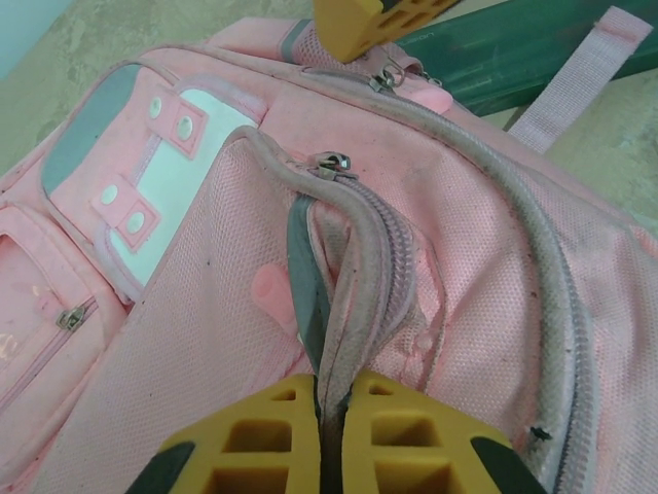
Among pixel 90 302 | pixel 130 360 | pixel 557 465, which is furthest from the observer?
pixel 90 302

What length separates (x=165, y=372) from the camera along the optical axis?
165 millimetres

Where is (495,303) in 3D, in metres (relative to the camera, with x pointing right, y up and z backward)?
(0.042, -0.015, -0.100)

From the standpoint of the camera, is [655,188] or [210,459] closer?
[210,459]

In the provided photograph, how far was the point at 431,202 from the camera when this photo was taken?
0.12m

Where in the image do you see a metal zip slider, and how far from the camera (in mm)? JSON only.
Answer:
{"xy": [331, 162], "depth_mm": 134}

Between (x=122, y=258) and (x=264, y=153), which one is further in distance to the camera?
(x=122, y=258)

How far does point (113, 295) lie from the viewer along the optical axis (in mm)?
216

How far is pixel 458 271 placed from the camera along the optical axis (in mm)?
108

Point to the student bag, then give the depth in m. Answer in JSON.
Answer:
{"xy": [206, 309], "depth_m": 0.157}

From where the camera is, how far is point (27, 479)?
190 millimetres

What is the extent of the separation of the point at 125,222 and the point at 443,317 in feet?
0.62

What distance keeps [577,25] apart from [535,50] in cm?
3.1

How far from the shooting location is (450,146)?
12.5 cm

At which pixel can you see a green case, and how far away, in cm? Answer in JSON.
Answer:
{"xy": [515, 53], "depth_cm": 25.4}

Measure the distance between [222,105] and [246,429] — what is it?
0.17 m

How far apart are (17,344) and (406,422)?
0.786ft

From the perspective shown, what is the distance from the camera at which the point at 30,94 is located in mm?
418

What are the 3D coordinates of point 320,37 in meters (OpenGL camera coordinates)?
(-0.002, 0.081, -0.156)

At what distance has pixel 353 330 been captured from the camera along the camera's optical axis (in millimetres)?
83
